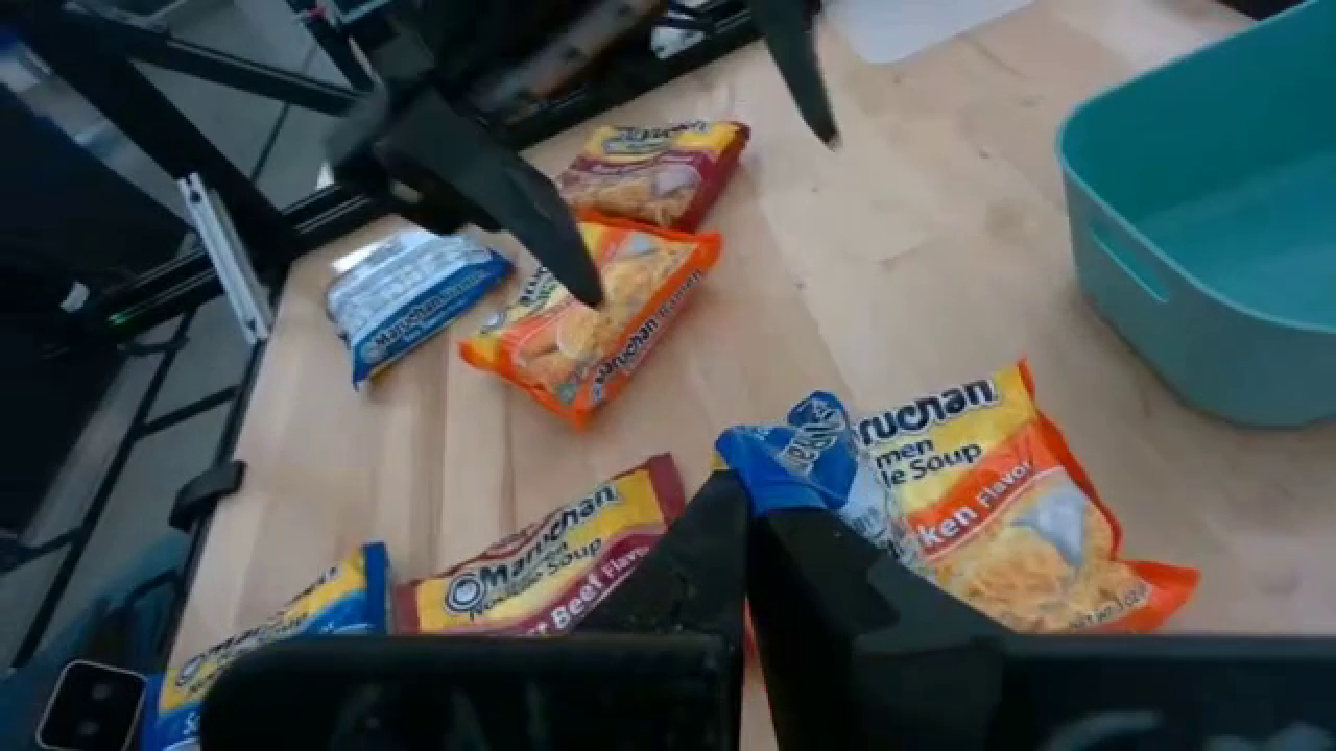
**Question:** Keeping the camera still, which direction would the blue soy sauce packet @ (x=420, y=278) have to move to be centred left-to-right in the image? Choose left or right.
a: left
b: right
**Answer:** b

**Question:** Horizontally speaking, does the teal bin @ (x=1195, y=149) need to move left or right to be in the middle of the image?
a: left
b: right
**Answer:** a

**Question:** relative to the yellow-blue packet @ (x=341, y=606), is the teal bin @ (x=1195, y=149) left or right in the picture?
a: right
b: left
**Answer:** a

